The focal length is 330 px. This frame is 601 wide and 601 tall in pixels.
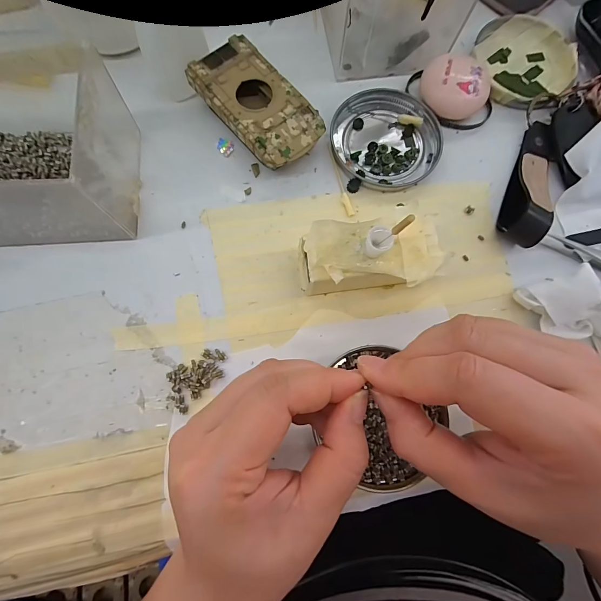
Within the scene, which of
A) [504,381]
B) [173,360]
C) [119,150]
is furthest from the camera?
[119,150]

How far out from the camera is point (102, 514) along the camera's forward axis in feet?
0.588

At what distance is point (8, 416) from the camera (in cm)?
19.7

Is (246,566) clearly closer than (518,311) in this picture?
Yes

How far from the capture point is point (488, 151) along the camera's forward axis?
0.814 feet

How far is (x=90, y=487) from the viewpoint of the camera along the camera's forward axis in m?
0.182

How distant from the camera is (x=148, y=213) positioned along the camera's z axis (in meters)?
0.226

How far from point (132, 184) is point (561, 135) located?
0.304 m

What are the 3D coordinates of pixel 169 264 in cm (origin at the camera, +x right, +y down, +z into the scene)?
(-8.6, -2.4, 22.0)

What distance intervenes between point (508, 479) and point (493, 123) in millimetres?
249

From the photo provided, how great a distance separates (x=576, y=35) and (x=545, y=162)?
5.10 inches

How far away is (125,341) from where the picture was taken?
0.682 feet

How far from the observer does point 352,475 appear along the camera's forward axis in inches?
5.19

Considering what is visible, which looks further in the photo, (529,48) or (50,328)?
(529,48)

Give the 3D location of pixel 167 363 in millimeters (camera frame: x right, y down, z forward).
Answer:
(-82, 39, 206)

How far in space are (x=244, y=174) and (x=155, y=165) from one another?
0.205 ft

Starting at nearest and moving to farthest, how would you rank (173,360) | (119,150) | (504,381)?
1. (504,381)
2. (173,360)
3. (119,150)

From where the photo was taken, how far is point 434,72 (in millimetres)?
239

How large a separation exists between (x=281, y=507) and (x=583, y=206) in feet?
0.900

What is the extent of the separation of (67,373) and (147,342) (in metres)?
0.051

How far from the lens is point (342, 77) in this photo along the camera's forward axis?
25.7 centimetres

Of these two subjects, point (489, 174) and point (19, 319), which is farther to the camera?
point (489, 174)

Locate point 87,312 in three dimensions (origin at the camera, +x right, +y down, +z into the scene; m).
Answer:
(-0.136, 0.008, 0.212)
